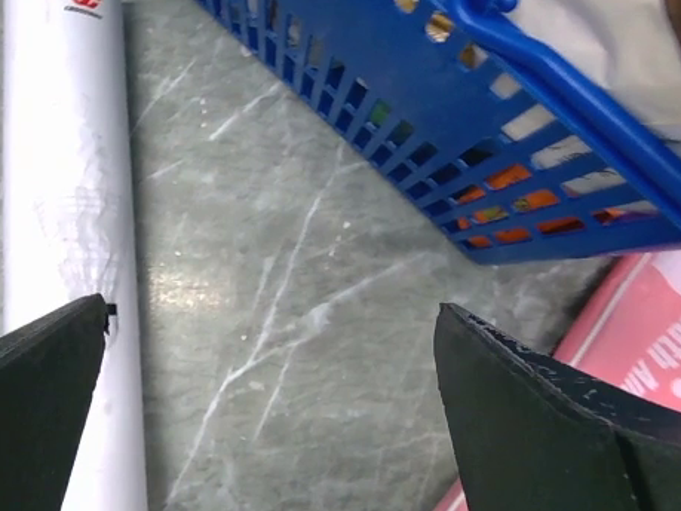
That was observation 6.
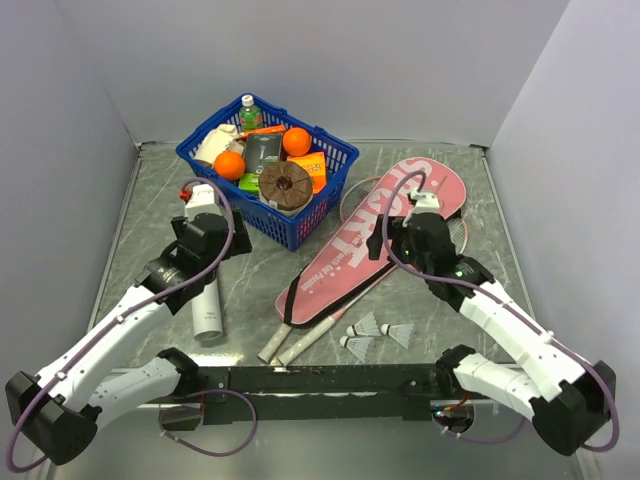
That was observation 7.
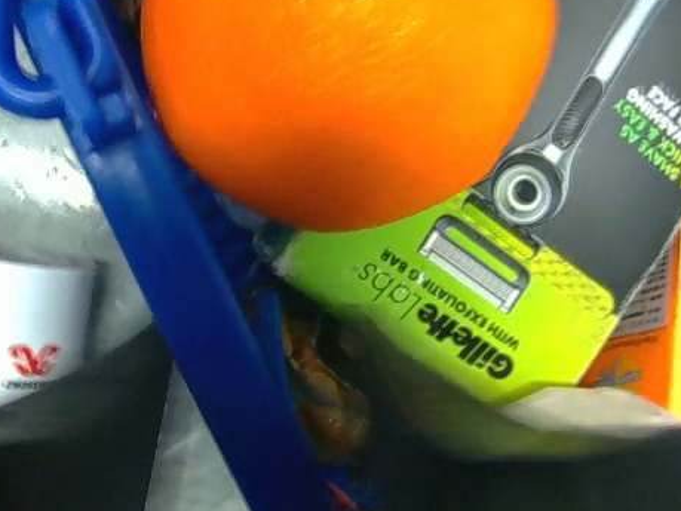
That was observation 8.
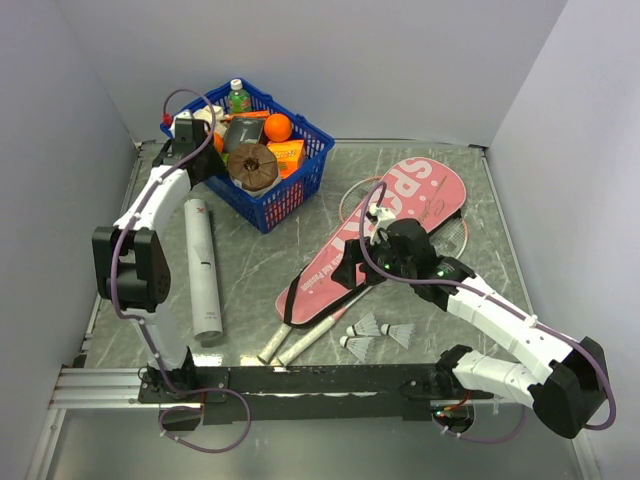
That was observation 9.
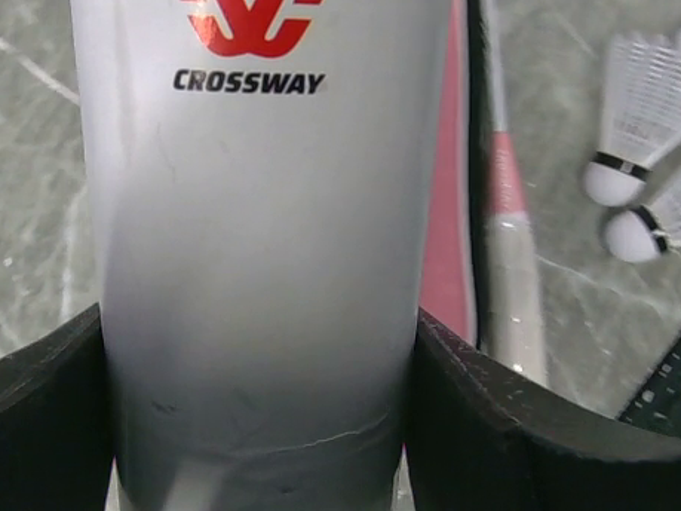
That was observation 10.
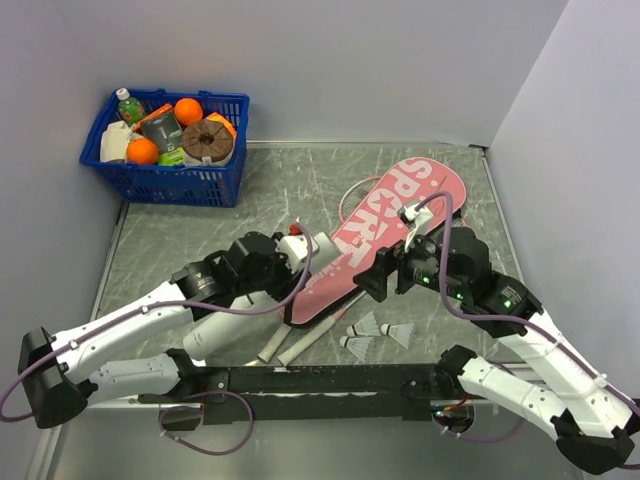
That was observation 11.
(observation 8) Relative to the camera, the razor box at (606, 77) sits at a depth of 6.6 inches.
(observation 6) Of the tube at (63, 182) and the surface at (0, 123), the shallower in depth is the tube at (63, 182).
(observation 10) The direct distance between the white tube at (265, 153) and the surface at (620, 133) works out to 10.4 inches.
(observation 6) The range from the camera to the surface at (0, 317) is 12.5 inches.
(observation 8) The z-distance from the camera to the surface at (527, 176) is 6.5 inches.
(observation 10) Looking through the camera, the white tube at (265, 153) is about 3.2 inches away.
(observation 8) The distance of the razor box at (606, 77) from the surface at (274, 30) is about 4.8 inches.
